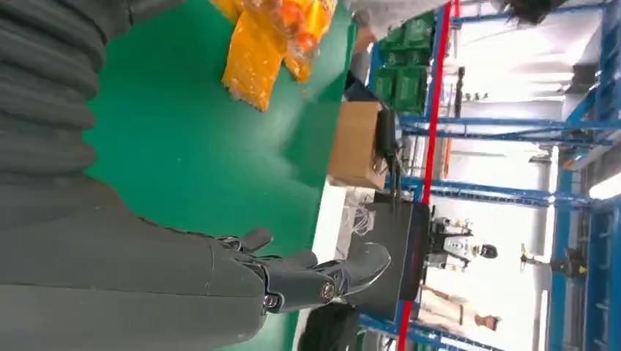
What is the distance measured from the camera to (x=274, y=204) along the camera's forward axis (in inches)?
25.22

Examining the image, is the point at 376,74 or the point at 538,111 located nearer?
the point at 376,74

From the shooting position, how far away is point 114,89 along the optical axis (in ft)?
1.072

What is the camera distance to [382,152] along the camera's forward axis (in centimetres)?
82.4

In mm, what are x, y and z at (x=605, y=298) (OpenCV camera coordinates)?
(1807, 745, 1931)

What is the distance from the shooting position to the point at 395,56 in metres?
2.668

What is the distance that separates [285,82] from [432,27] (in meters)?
2.428

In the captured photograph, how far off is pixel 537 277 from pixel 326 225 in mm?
3840

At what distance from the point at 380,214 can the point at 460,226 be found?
3.017 meters

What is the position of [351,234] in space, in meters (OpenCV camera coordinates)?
(0.132, 0.186, 1.041)

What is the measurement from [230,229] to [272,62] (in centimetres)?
30.2

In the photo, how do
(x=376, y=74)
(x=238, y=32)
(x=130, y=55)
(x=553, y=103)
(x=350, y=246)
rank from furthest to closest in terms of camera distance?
(x=553, y=103), (x=376, y=74), (x=350, y=246), (x=238, y=32), (x=130, y=55)

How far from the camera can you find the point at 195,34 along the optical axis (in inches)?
16.53

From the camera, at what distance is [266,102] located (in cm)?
57.0

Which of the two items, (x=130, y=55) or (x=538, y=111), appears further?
(x=538, y=111)

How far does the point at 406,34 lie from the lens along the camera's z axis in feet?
8.508

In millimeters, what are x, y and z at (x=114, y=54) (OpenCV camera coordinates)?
(-202, -127, 323)

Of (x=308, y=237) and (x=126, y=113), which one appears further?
(x=308, y=237)

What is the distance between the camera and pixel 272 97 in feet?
1.970

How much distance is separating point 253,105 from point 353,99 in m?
0.458

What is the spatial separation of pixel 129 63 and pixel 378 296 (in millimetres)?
886

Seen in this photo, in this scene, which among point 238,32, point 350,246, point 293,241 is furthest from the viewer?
point 350,246

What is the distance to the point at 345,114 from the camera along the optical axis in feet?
2.857
